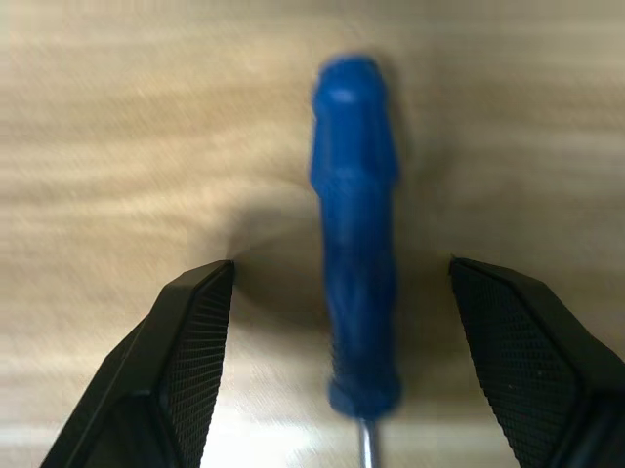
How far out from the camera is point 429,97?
10.5 centimetres

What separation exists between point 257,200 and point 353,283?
0.119 ft

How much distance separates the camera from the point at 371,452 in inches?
3.88

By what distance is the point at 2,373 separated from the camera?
108mm

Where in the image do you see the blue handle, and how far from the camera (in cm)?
(356,245), 8.9 cm

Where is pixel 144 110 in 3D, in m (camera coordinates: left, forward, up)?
(0.048, 0.109, 0.036)

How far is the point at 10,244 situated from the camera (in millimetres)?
109

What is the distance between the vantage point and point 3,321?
10.8cm

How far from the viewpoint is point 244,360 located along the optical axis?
103 millimetres

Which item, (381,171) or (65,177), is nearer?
(381,171)

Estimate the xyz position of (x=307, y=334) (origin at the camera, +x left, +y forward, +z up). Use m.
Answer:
(0.001, 0.103, -0.026)

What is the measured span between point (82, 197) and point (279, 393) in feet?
0.257

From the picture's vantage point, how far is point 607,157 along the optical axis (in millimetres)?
104

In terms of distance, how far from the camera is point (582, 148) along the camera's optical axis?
0.104 meters

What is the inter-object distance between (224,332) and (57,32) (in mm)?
102

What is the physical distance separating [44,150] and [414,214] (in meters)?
0.107
